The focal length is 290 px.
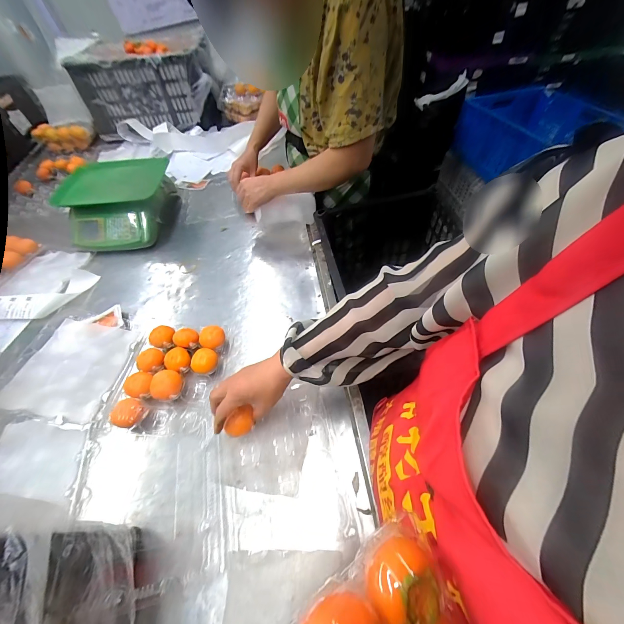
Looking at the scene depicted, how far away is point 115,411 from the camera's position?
0.499 metres

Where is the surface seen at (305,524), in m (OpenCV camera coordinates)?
(-0.009, 0.302, 0.405)

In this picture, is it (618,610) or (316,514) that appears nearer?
(618,610)

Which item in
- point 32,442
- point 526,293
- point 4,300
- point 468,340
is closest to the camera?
point 526,293

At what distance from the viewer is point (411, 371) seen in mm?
493

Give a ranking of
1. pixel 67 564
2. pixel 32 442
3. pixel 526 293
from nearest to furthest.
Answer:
1. pixel 526 293
2. pixel 67 564
3. pixel 32 442

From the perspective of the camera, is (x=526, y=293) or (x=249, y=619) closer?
(x=526, y=293)

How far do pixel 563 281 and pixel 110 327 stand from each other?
729 millimetres

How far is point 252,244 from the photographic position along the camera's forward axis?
31.25 inches

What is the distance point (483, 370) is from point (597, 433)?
0.226ft

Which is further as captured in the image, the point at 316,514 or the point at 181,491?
the point at 181,491

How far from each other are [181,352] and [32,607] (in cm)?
37.5

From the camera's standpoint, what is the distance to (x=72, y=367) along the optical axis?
541 mm

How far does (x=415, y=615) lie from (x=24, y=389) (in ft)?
2.086

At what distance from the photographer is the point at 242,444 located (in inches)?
18.59

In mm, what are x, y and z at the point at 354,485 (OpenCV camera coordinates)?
(64, 263, 433)

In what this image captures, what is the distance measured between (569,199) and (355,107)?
49.6 centimetres

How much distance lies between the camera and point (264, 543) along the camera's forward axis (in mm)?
396

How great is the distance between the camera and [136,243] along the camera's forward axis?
79.0 centimetres

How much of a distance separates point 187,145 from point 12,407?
105.9 cm

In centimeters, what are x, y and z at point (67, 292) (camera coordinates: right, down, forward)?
(-60.6, -4.8, 70.6)

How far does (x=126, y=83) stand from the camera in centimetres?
110.6

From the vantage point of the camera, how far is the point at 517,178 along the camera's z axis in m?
0.221
